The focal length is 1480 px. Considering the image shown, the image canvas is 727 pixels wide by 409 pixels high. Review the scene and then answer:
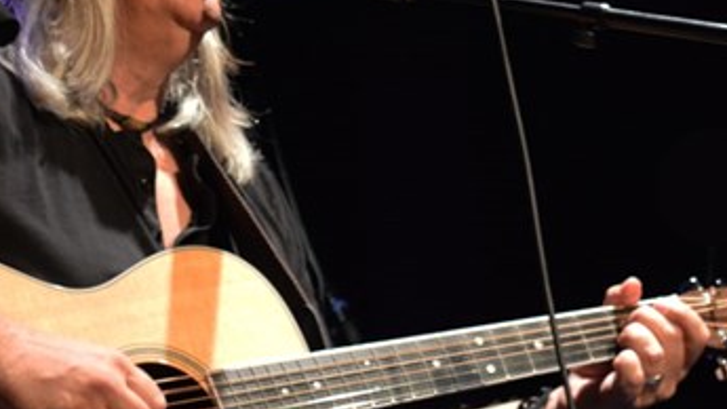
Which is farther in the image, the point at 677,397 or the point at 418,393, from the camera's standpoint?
the point at 677,397

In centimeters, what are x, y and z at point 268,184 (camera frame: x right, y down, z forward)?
(-20, -4, 319)

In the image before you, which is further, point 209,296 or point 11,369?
point 209,296

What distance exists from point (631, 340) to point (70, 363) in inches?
45.0

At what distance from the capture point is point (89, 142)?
273cm

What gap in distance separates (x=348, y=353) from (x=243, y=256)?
323 millimetres

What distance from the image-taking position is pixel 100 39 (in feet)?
9.36

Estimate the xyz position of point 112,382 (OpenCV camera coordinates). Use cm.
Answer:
(-38, 27, 226)

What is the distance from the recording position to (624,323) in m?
2.95

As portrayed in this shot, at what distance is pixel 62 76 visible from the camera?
2789 mm

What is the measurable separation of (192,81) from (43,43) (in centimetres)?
43

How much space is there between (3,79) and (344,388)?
84 centimetres

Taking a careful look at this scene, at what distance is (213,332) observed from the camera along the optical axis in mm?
2592

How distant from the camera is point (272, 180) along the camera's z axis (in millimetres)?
3211

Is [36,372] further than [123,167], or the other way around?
[123,167]

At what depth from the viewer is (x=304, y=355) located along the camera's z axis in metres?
2.70

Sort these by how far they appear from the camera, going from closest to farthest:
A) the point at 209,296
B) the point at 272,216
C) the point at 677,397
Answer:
the point at 209,296 → the point at 272,216 → the point at 677,397

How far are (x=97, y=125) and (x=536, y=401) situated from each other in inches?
39.3

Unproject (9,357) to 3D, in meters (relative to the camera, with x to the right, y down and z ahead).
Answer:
(-0.54, 0.23, 2.22)

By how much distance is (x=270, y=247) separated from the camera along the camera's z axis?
290 centimetres

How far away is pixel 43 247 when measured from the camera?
2.52 metres

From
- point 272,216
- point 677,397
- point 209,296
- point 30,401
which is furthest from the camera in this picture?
point 677,397

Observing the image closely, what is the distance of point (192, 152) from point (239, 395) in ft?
2.06
